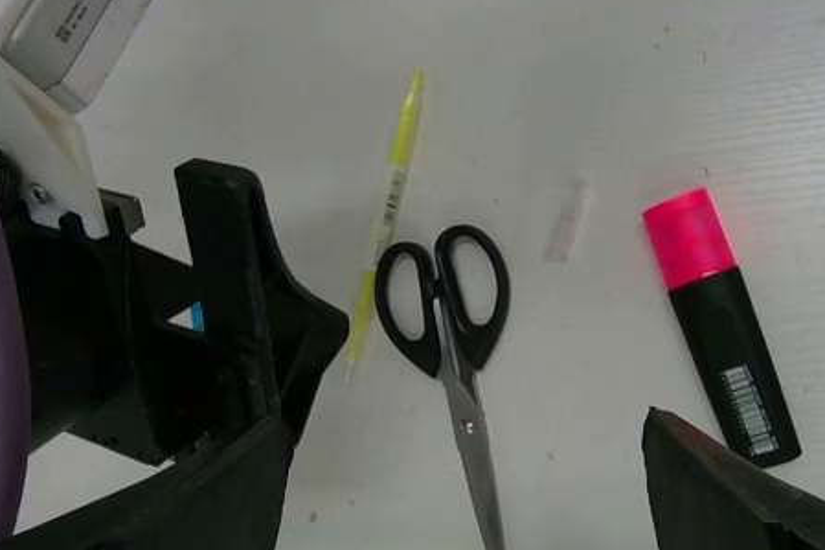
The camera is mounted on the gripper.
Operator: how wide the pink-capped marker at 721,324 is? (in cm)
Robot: 2.7 cm.
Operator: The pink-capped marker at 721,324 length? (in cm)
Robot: 10.5 cm.
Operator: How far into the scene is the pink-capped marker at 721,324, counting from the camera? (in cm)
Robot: 26.4 cm.
